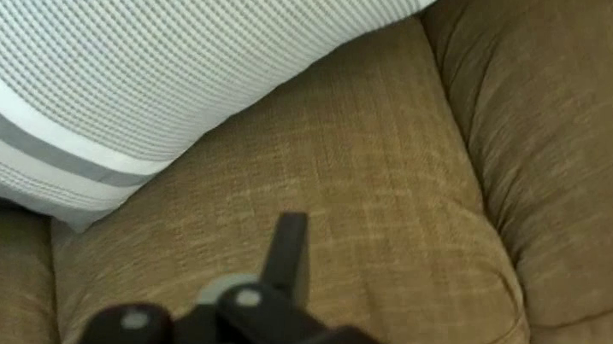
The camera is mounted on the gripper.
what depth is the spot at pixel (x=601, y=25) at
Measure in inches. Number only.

28.4

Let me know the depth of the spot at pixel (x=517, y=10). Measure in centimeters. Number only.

77.5

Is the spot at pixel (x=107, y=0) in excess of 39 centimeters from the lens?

Yes.

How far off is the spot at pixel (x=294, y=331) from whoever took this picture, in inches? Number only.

4.1

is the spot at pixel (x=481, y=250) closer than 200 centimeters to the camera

Yes.

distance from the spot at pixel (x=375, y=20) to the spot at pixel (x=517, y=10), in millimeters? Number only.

269

